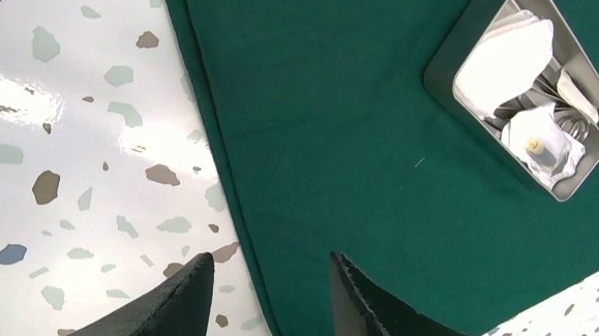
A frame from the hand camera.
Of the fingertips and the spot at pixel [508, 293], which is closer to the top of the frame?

The fingertips.

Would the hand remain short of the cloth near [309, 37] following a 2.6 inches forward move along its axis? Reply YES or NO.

YES.

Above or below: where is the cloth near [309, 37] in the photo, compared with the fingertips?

Above.

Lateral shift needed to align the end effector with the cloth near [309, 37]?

Right by 1.8 centimeters.

